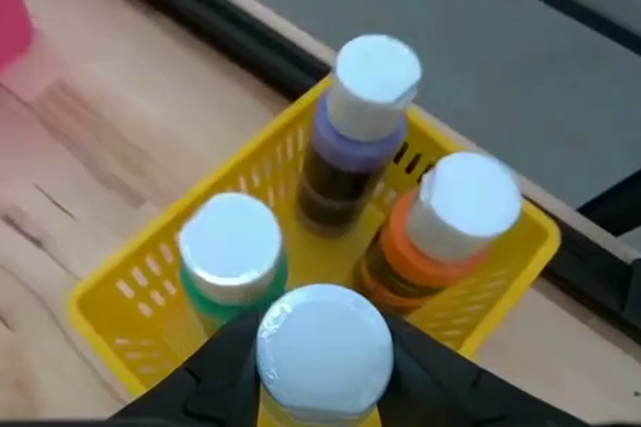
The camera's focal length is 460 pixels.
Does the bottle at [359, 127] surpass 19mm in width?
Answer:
yep
